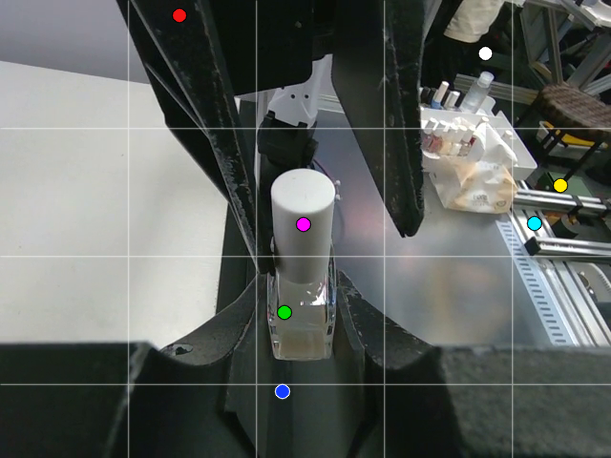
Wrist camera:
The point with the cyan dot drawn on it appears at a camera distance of 29.3 inches.
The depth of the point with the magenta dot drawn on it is 3.8 inches.
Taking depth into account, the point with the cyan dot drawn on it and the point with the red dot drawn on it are 32.1 inches apart.
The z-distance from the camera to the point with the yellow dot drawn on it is 68.6 inches.
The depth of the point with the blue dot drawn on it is 17.4 inches.
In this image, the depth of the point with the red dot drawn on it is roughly 3.6 inches.
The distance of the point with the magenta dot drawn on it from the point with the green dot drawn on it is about 1.5 inches.
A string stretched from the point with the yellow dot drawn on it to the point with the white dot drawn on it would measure 50.1 inches.
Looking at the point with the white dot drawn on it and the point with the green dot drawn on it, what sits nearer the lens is the point with the green dot drawn on it.
